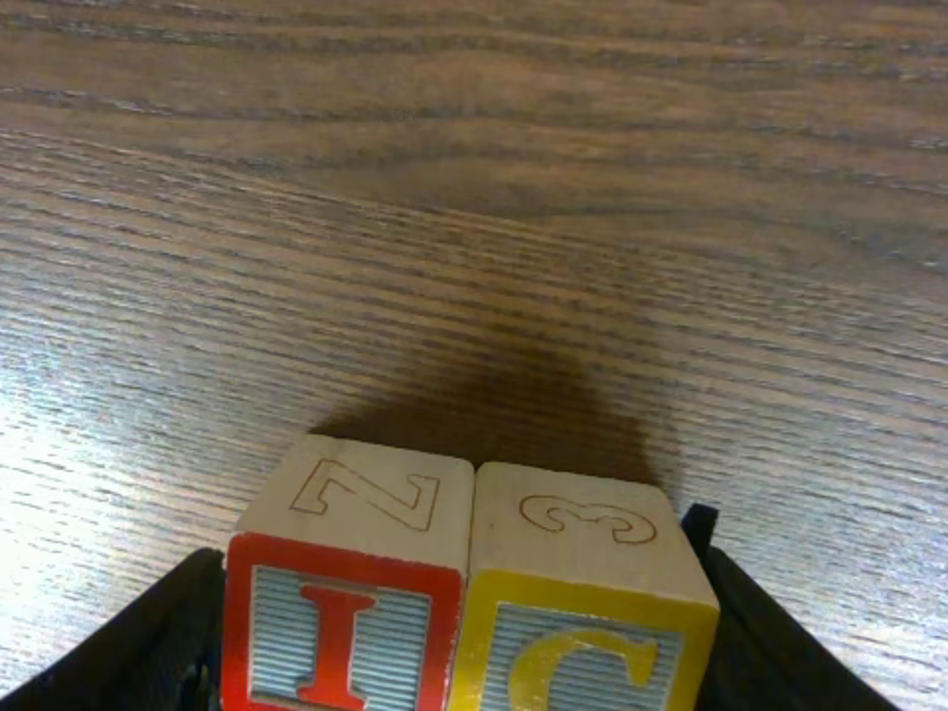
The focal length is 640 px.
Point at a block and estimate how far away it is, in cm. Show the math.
Location: (589, 603)
Edge pixels: (469, 586), (718, 615)
Apparent size = sqrt((718 - 469)**2 + (615 - 586)**2) = 251 px
Physical size ~ 2.9 cm
Distance = focal length * physical size / apparent size = 640 * 2.9 / 251 = 7.4 cm
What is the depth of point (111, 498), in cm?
11.5
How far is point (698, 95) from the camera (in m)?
0.085
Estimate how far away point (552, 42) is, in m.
0.086
